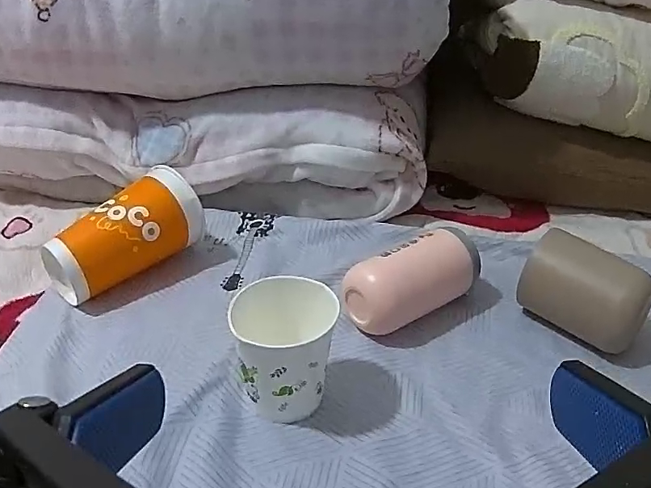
Question: If the pink tumbler @ (405, 283) were shoved sideways into the white paper cup @ (279, 319), which side of the pink tumbler @ (405, 283) would take the hit, left or right, as the camera sees it?
(1) left
(2) right
Answer: (1) left

Question: Is it untrue that the white paper cup @ (279, 319) is not left of the orange CoCo cup @ (153, 216)?
(1) no
(2) yes
Answer: (1) no

Question: Which way do you tap the orange CoCo cup @ (153, 216), right or left in this view, to open the gap between it and the pink tumbler @ (405, 283)?
(1) right
(2) left
Answer: (2) left

